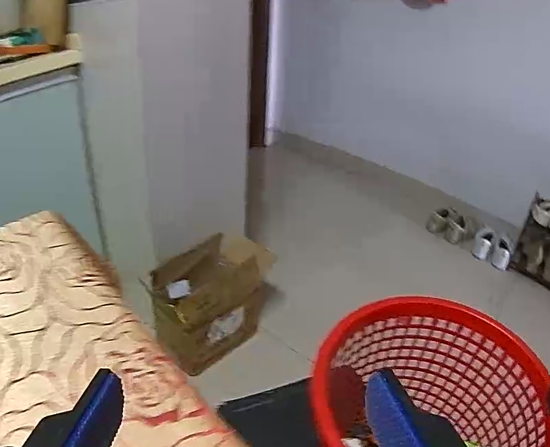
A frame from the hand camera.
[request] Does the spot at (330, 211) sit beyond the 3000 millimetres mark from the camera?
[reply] no
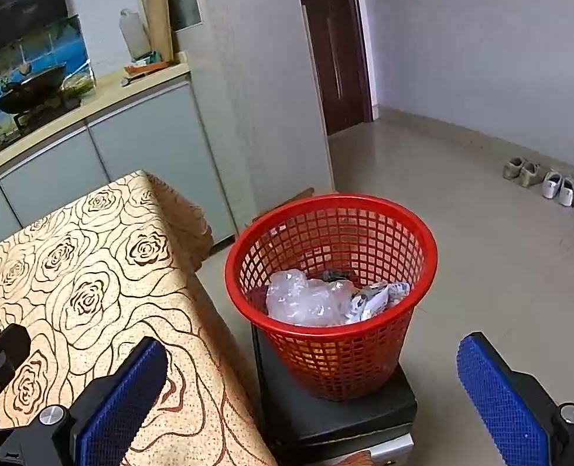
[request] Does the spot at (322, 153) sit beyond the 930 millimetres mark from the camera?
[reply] yes
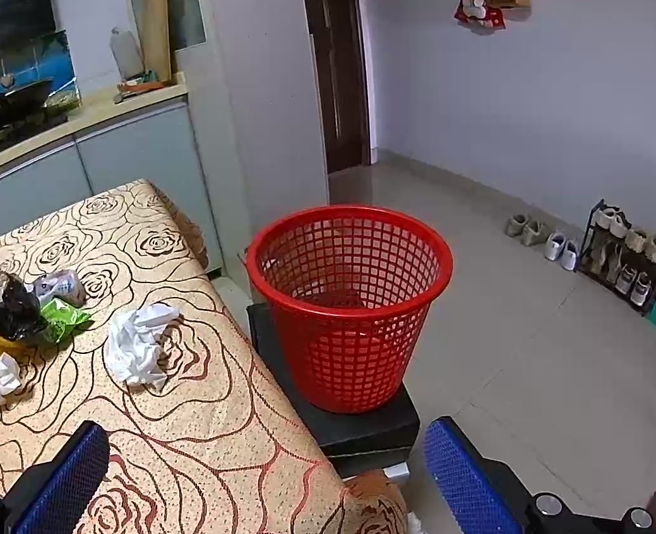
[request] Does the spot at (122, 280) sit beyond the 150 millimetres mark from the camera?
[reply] yes
